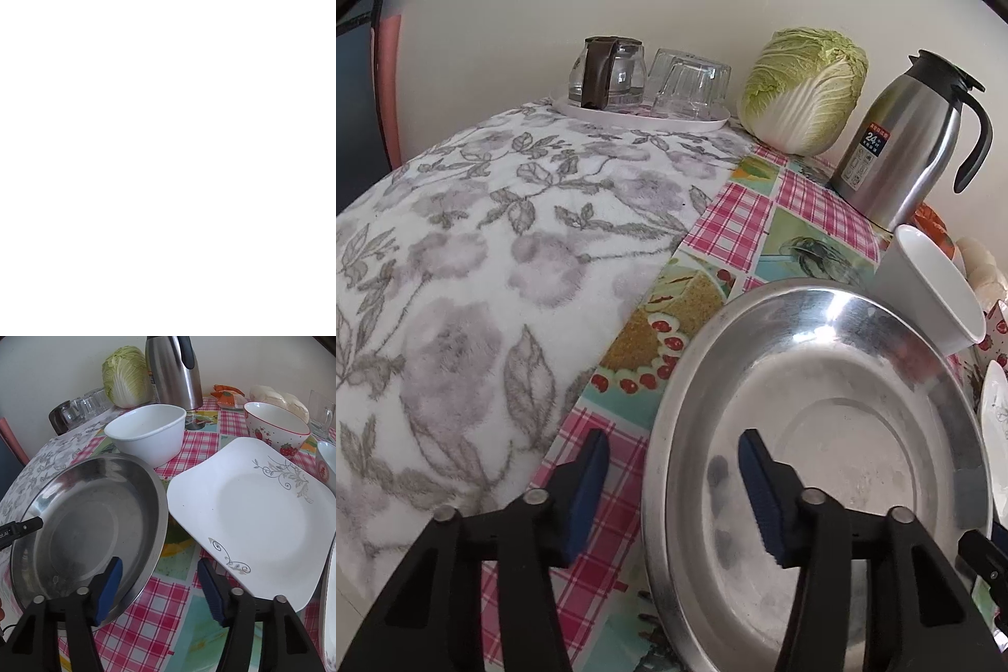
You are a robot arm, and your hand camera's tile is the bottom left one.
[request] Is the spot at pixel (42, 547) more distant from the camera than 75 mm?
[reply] Yes.
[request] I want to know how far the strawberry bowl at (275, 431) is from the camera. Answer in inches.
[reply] Maybe 6.1 in.
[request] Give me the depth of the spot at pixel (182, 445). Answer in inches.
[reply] The camera is 9.1 in from the spot at pixel (182, 445).
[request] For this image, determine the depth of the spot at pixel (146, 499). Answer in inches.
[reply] Maybe 6.7 in.
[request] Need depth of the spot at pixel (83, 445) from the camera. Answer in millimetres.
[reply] Around 336 mm.
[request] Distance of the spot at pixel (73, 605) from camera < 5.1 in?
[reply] Yes.
